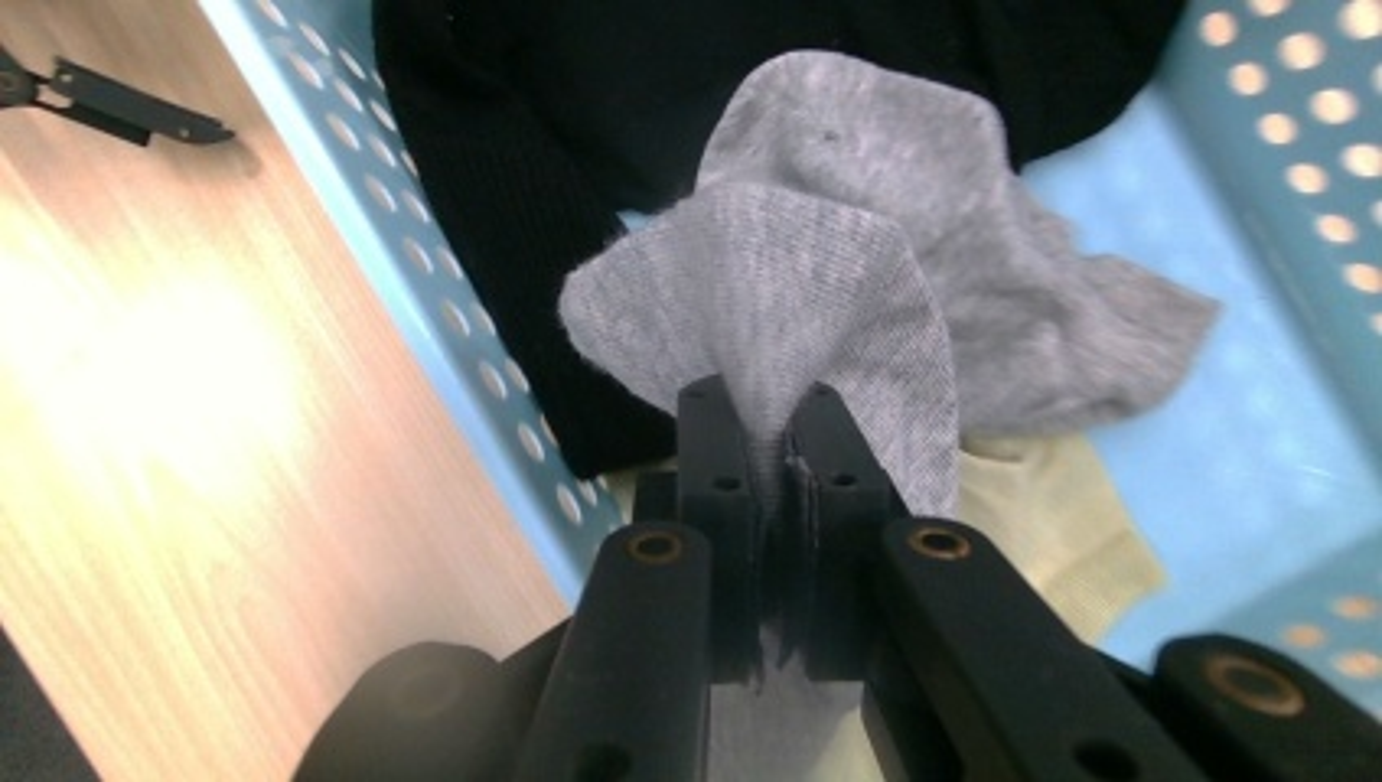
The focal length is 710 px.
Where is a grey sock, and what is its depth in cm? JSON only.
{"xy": [1077, 333], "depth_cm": 17.8}
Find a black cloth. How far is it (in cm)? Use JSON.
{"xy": [558, 96], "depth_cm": 20.1}
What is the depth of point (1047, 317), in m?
0.180
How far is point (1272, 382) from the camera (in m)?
0.205
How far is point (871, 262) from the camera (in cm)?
12.3
